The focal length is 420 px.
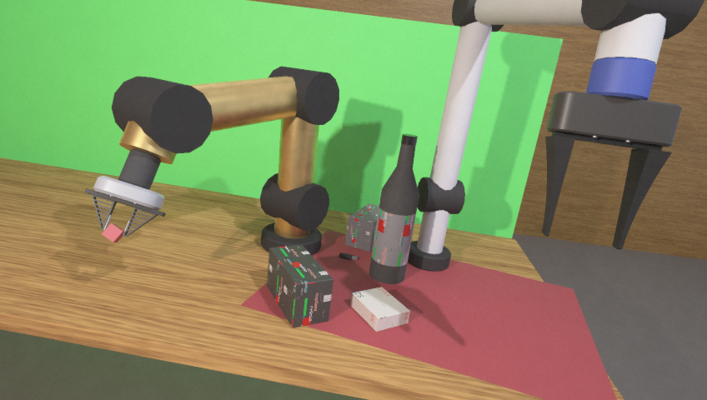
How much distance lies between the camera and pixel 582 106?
46.2cm

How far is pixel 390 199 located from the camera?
0.813m

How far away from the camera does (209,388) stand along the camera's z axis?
4.676 feet

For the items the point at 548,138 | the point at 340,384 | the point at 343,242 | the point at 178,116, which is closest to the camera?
the point at 548,138

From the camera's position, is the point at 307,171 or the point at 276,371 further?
the point at 307,171

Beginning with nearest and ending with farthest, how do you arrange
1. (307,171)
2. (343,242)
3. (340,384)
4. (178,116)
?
(340,384), (178,116), (307,171), (343,242)

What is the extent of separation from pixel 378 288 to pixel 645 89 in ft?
1.680

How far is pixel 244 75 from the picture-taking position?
1.241 m

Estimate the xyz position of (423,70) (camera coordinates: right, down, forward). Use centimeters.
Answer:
(19.6, -36.4, 118.0)

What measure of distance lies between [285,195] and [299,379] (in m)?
0.408

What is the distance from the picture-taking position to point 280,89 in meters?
0.788

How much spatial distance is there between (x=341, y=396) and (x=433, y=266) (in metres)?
0.790

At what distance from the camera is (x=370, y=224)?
3.222ft

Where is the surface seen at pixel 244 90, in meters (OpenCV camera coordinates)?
(-0.191, -0.192, 0.737)

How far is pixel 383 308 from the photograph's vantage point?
717 millimetres

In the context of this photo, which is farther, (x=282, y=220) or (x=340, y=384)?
(x=282, y=220)

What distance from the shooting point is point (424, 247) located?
950mm

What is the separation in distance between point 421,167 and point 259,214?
0.492 meters

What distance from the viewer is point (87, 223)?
95.3 cm

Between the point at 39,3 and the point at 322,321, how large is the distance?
1305 millimetres

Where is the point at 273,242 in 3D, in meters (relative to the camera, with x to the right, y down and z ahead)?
(-0.174, 0.093, 0.910)

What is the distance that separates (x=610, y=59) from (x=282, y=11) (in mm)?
949
